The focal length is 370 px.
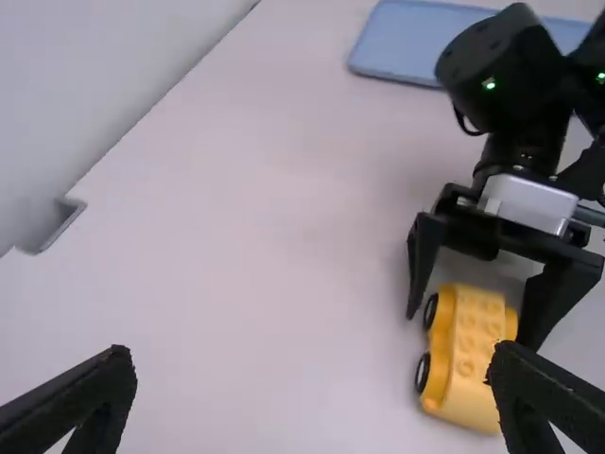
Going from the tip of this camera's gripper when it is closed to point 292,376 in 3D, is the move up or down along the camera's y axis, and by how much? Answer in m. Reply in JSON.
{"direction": "down", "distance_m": 0.069}

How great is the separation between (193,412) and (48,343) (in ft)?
0.412

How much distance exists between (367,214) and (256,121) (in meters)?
0.189

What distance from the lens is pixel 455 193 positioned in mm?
265

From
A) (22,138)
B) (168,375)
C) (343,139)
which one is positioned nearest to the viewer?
(168,375)

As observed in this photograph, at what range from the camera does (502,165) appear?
257 mm

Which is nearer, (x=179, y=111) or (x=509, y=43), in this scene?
(x=509, y=43)

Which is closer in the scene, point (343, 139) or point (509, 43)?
point (509, 43)

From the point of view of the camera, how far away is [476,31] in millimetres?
258

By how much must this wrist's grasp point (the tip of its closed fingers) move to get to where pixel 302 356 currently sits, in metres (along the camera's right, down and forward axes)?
(-0.007, 0.057, 0.174)

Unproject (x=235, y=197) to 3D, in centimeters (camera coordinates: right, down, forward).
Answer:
(-7.4, -3.3, 36.6)

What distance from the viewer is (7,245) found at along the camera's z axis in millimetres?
345

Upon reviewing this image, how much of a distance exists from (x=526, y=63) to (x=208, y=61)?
0.438 metres

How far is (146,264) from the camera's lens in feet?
1.038

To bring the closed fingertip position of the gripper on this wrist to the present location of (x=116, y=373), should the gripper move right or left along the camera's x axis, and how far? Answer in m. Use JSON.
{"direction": "left", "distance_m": 0.047}

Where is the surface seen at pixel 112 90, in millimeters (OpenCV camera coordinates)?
(-230, -162, 423)

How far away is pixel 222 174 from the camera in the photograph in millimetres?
387

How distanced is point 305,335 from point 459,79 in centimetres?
21.1

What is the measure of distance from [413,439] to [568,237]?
0.554ft

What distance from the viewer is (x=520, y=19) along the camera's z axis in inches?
9.19

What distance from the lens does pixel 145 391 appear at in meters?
0.252

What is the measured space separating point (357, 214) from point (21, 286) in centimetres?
29.6

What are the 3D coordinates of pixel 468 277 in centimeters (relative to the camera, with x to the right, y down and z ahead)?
(13.4, 4.0, 31.3)

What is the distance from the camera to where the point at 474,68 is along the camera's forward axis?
24.2 centimetres

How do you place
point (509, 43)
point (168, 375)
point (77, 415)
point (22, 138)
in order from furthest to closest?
point (22, 138) → point (168, 375) → point (509, 43) → point (77, 415)

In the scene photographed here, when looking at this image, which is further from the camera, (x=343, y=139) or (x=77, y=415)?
(x=343, y=139)

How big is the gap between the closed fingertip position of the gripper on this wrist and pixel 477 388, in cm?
16.9
